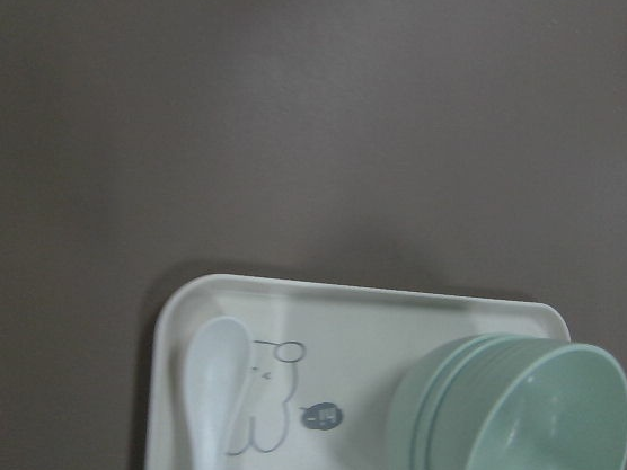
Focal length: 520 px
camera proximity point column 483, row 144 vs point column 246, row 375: point column 246, row 375
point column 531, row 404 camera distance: 31.5 cm
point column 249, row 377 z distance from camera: 29.6 cm
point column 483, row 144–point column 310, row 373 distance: 21.1 cm
